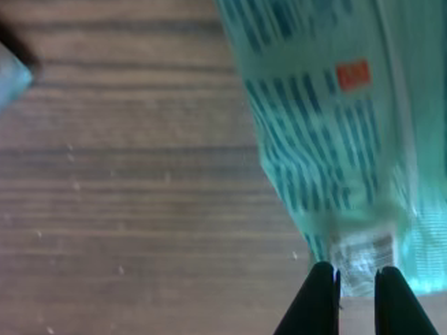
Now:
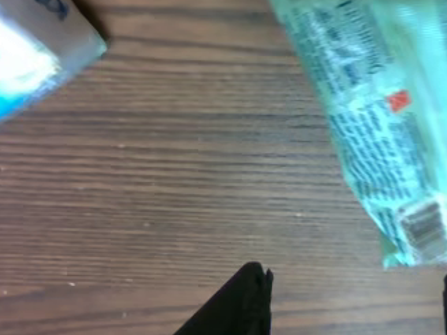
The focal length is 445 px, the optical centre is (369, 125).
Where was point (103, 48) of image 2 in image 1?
[27, 77]
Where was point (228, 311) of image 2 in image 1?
on the gripper
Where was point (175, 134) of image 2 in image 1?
[137, 172]
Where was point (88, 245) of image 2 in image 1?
[60, 292]
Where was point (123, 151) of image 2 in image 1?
[80, 192]
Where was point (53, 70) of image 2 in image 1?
out of view
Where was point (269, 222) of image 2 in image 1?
[262, 264]
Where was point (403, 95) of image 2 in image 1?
moved
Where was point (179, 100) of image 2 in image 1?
[136, 133]
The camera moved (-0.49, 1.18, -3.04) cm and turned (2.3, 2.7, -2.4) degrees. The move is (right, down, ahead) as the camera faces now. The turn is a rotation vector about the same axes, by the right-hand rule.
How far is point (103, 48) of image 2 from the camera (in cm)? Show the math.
Match in image 1: (27, 77)
Lens distortion: too large to triangulate
Depth ≈ 12.7 cm
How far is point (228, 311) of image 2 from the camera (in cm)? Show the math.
Match in image 1: it moves with the camera, so can't triangulate
Depth ≈ 7.1 cm
